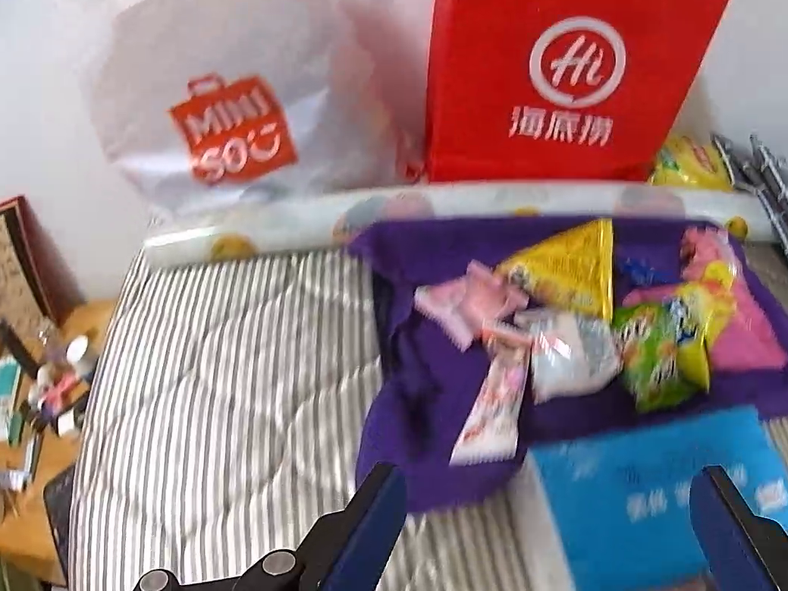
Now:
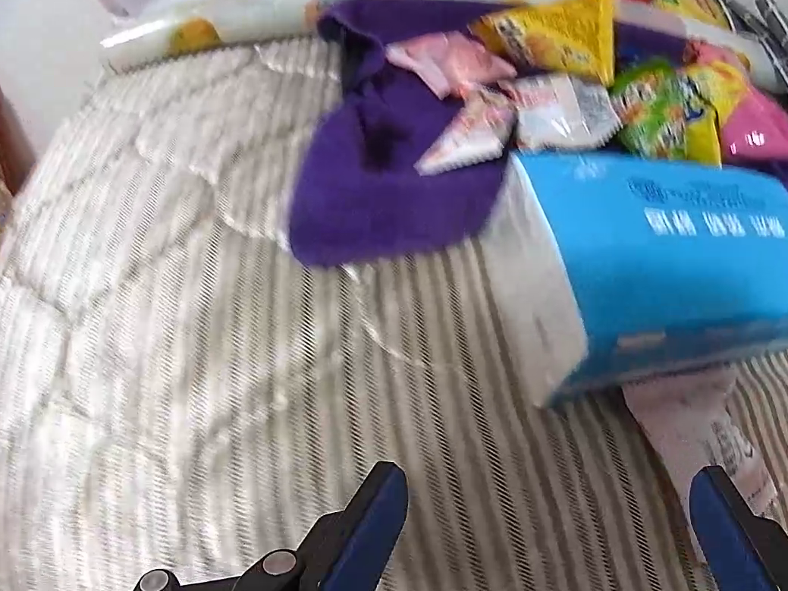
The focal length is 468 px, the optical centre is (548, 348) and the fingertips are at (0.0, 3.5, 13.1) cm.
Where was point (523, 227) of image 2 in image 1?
[537, 509]
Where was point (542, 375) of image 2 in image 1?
out of view
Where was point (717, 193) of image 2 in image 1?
[689, 457]
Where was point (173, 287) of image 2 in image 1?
[265, 525]
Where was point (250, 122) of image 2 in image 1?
[301, 362]
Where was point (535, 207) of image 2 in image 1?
[544, 504]
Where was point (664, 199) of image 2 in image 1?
[642, 483]
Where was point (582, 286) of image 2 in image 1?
[577, 570]
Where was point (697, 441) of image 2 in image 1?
out of view
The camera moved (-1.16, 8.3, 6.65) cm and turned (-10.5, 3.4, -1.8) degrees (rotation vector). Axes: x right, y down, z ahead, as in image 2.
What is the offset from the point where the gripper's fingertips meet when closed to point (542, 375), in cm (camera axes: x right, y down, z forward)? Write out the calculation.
Same point in image 1: out of view, so can't triangulate
Depth by eye ≈ 16.9 cm
Right of the camera = (x − centre x) × depth ÷ focal length = (542 − 548) × 16.9 ÷ 468 = -0.2 cm
Down from the camera = (y − centre y) × depth ÷ focal length = (375 − 348) × 16.9 ÷ 468 = 1.0 cm
From the fingertips = (right, down, depth) − fingertips = (-0.2, 1.0, 16.9) − (0.0, 3.5, 13.1) = (-0.2, -2.5, 3.8) cm
Would closing now pinch that exact spot? no
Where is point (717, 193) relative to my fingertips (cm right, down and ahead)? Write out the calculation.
Same point in image 1: (689, 457)
Lens distortion: too large to triangulate
Depth by eye ≈ 18.6 cm
Right of the camera ≈ 7.3 cm
Down from the camera ≈ -6.8 cm
From the fingertips = (right, down, depth) − fingertips = (7.3, -6.8, 18.6) − (0.0, 3.5, 13.1) = (7.3, -10.3, 5.5) cm
Would closing now pinch that exact spot? no
